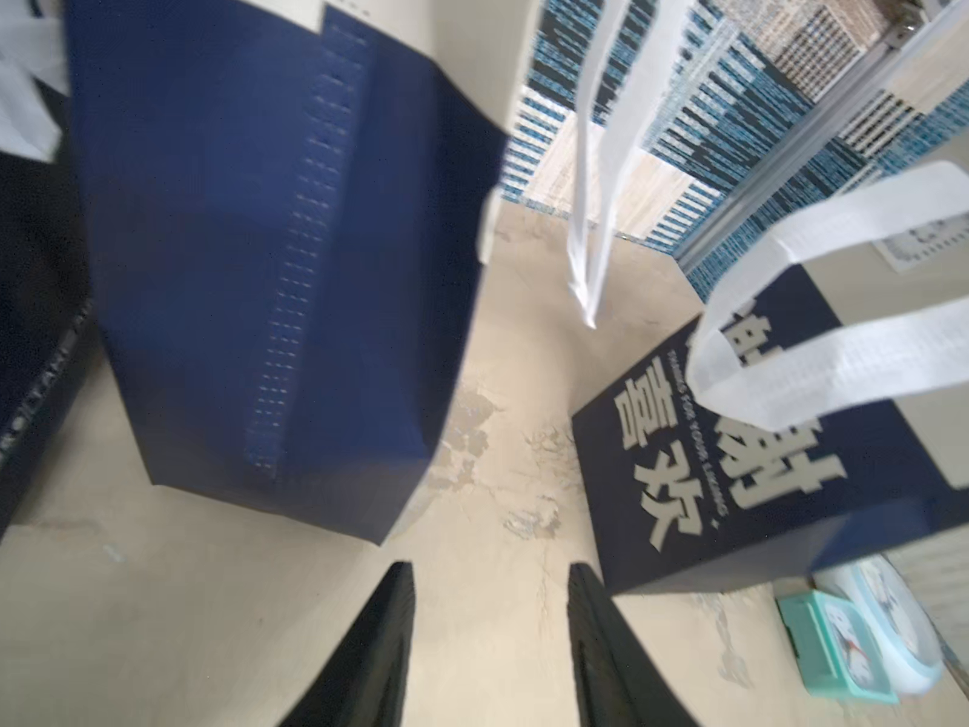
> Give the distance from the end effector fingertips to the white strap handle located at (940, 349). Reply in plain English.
That's about 14.3 cm.
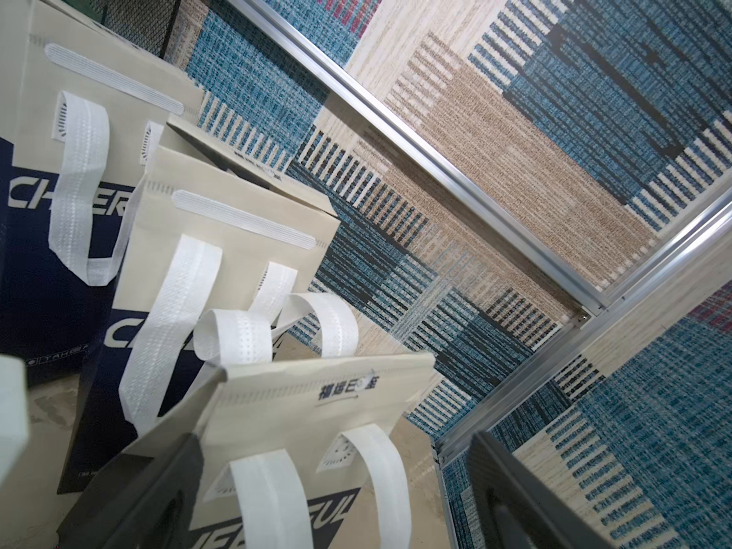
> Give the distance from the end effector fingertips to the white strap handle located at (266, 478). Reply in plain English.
That's about 4.9 cm.
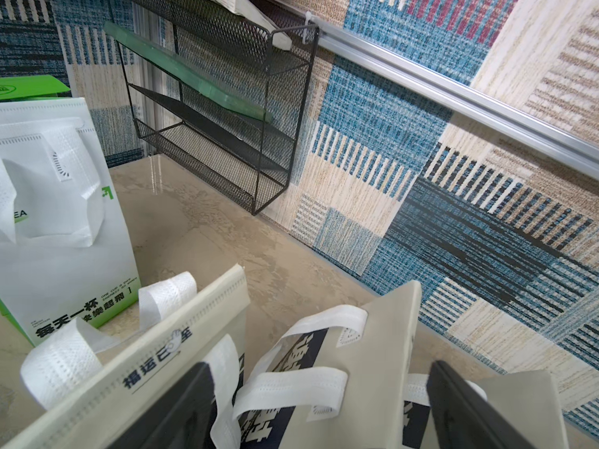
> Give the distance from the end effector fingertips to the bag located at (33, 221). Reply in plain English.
That's about 31.7 cm.
